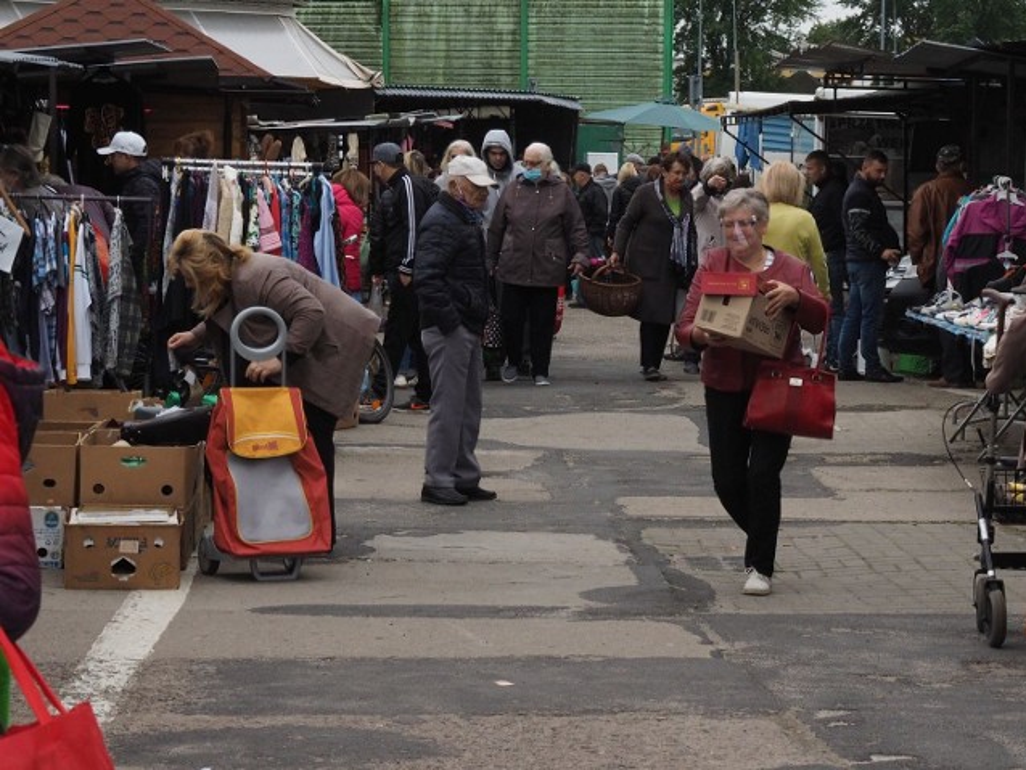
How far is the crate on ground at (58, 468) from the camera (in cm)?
955.5
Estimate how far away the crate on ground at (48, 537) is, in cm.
953.1
